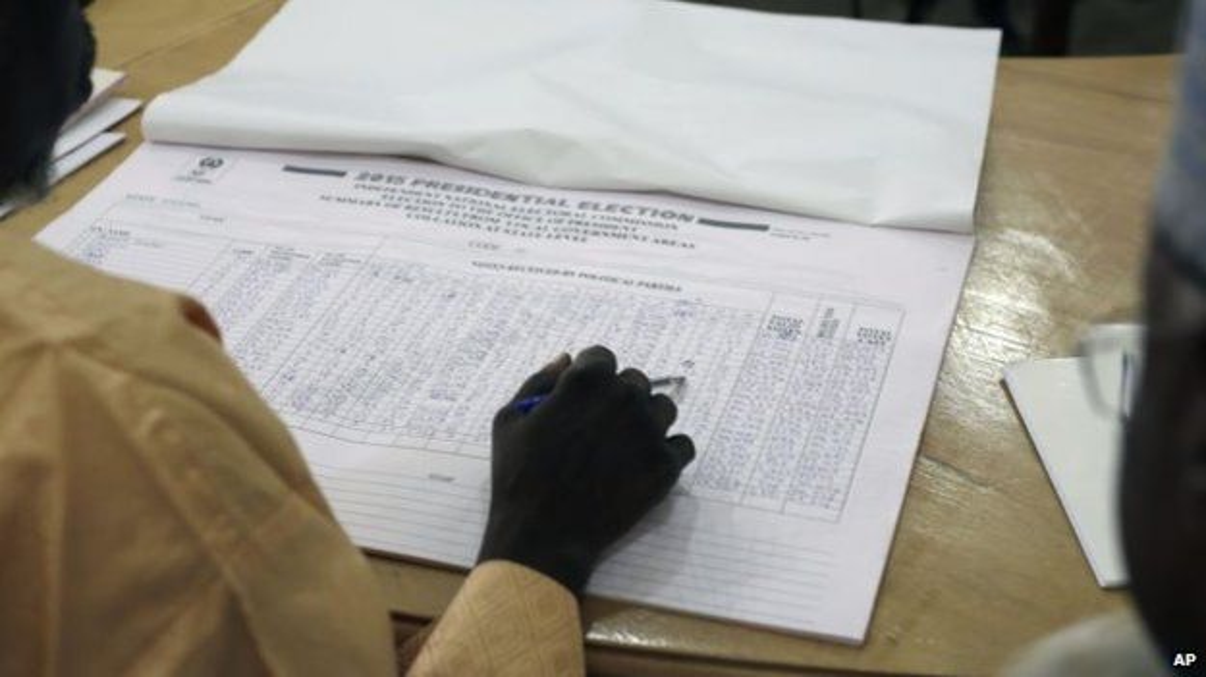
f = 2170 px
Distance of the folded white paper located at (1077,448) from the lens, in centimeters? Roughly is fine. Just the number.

99

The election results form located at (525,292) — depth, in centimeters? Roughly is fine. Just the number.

112

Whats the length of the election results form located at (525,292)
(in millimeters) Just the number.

444

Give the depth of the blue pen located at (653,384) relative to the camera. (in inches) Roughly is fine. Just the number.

41

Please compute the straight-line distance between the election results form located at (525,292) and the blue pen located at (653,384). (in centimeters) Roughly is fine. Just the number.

11

